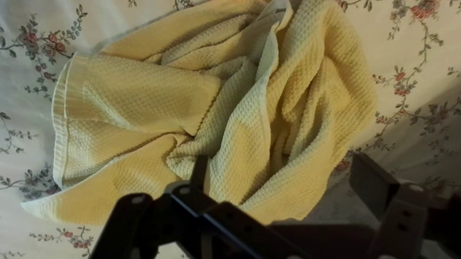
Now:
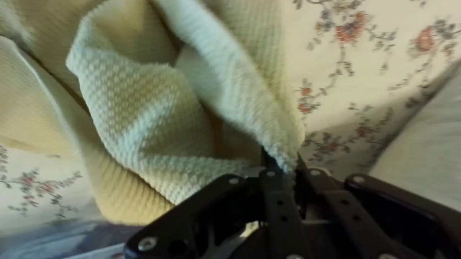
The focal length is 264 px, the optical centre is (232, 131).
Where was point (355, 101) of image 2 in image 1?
[453, 65]
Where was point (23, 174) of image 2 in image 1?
hidden
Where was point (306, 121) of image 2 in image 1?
[406, 102]
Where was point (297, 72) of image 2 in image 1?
[386, 64]
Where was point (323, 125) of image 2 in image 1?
[426, 99]
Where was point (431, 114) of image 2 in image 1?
out of view
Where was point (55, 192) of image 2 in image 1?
hidden
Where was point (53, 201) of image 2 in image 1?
hidden
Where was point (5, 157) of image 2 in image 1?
hidden
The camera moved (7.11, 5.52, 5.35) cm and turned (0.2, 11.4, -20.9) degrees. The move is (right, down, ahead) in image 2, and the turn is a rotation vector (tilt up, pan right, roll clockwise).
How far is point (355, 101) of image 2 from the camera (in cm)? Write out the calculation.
In image 1: (453, 65)
Lens distortion: small
Corrected for the turn = (453, 65) rotated by (-0.2, -11.4, 20.9) degrees = (383, 138)
Parallax in y = 138 - 101 = 37 px
Pixels from centre = 138 - 131 = 7 px
Depth = (focal length · move down - pixels from centre · move ahead) / parallax = (264 · 5.52 - 7 · 5.35) / 37 = (1457.28 - 37.45) / 37 = 1419.83 / 37 = 38.4 cm
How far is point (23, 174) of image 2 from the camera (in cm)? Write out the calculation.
In image 1: hidden, so can't triangulate
Depth ≈ 39.2 cm
